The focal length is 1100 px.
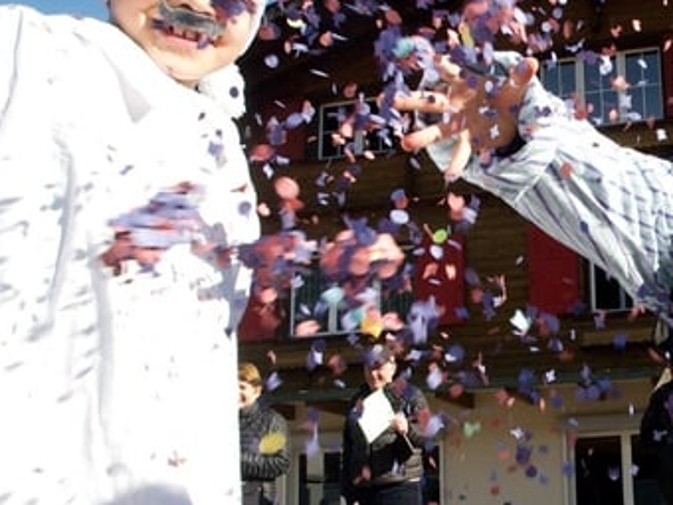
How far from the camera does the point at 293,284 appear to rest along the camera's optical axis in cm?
214

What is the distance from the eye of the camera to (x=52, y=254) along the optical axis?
5.38ft

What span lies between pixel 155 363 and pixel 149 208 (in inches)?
9.6

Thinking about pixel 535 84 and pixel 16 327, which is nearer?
pixel 16 327

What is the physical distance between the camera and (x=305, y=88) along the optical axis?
46.1 ft

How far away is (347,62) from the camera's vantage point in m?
6.62

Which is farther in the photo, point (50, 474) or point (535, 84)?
point (535, 84)

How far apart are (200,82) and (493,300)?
32.8 inches

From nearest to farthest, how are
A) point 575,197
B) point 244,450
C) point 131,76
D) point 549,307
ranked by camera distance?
point 131,76 < point 575,197 < point 244,450 < point 549,307

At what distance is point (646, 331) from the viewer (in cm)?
1511

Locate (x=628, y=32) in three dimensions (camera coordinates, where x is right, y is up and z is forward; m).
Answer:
(3.95, 3.01, 14.69)

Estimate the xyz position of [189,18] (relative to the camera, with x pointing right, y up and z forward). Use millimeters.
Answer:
(-228, 379, 1910)

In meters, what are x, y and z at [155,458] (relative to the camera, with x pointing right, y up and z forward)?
(-0.24, -0.28, 1.58)

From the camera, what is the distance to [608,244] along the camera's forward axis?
222 centimetres

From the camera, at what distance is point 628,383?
15.8 meters

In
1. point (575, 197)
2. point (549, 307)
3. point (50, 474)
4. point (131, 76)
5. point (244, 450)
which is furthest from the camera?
point (549, 307)

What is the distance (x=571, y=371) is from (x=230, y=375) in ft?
47.9

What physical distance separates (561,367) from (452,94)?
47.3 feet

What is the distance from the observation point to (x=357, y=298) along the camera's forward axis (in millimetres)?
2115

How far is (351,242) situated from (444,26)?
1.97 feet

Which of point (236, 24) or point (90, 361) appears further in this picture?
point (236, 24)

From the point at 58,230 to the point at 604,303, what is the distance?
15496 mm

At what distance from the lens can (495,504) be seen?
55.1ft
